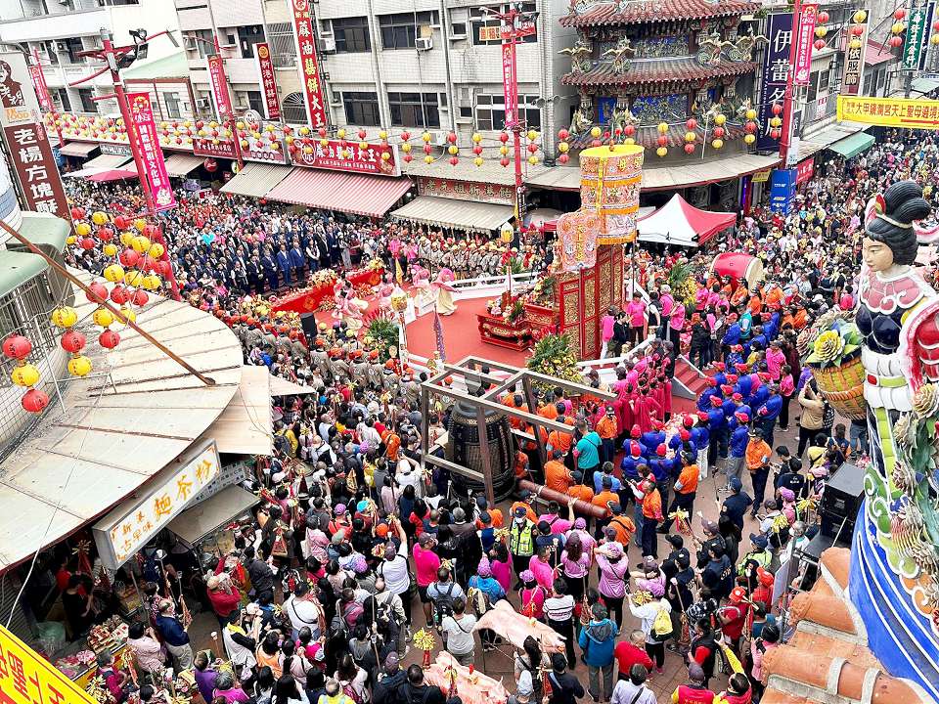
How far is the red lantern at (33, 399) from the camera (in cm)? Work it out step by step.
Opposite edges: (21, 400), (49, 400)
True size ≈ 32.2 cm
Apparent size = 49 − 21 = 28 px
Focal length ≈ 730 px
Depth = focal length × true size ÷ apparent size = 730 × 32.2 ÷ 28 = 839.5 cm
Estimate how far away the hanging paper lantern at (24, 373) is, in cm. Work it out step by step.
Opposite edges: (11, 375), (40, 375)
True size ≈ 32.0 cm
Apparent size = 40 − 11 = 29 px
Depth = focal length × true size ÷ apparent size = 730 × 32.0 ÷ 29 = 805.5 cm
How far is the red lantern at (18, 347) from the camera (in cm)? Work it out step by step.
Opposite edges: (2, 347), (32, 347)
True size ≈ 33.0 cm
Apparent size = 32 − 2 = 30 px
Depth = focal length × true size ÷ apparent size = 730 × 33.0 ÷ 30 = 803.0 cm
